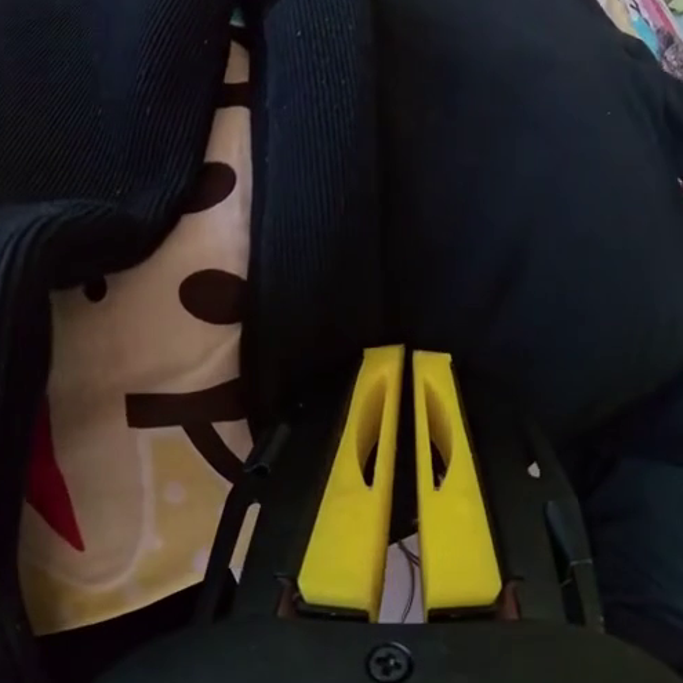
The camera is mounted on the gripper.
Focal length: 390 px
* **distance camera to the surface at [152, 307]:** 4.4 in.
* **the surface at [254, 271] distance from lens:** 4.7 in.
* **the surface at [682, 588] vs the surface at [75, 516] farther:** The surface at [682, 588].
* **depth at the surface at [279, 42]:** 4.4 in.
